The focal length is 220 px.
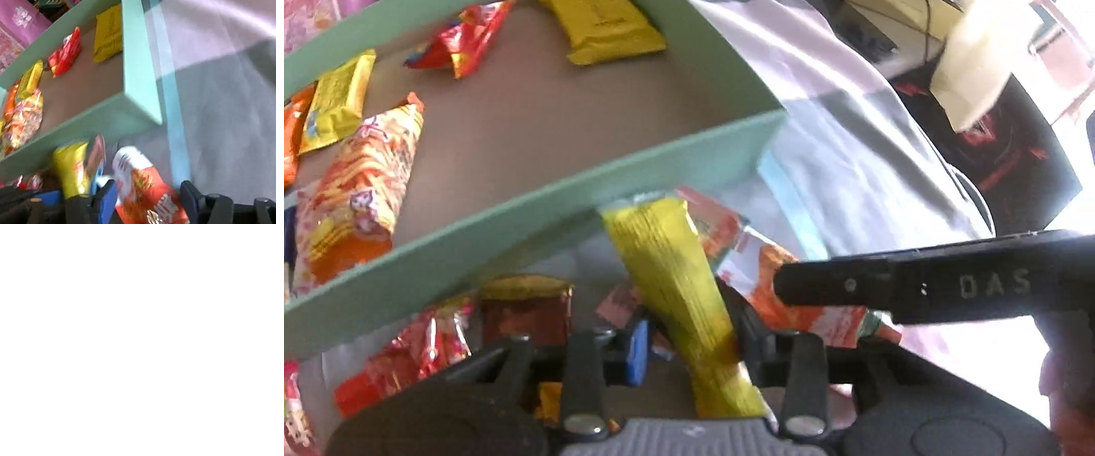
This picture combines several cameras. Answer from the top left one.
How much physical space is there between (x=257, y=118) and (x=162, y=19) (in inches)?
7.22

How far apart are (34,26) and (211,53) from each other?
16.52 inches

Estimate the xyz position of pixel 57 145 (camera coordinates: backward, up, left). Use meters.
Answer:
(-0.228, -0.035, 0.088)

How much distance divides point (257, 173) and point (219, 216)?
9.2cm

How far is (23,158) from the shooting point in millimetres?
251

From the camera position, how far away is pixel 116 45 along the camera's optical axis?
281mm

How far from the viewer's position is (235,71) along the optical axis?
0.189 metres

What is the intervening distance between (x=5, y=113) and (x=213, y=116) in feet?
1.283

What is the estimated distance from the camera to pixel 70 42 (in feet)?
1.061

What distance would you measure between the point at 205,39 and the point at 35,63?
1.106ft

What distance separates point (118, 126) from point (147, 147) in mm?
34

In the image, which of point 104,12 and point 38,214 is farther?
point 104,12

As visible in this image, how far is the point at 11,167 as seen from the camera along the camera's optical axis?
0.893ft

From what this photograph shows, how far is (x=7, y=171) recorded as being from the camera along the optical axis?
285 millimetres

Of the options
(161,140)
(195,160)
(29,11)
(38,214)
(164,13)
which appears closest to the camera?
(38,214)

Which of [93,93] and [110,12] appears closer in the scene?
[93,93]

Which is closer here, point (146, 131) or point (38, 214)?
point (38, 214)

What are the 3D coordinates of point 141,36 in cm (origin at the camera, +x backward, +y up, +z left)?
(-24.9, 8.8, -0.4)

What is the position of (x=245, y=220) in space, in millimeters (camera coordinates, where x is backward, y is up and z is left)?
(-79, -46, -46)

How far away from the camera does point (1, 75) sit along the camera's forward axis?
0.435 meters

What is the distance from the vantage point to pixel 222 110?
0.180m

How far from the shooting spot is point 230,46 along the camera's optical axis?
20.4 cm

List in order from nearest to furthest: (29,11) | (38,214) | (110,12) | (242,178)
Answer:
1. (38,214)
2. (242,178)
3. (110,12)
4. (29,11)
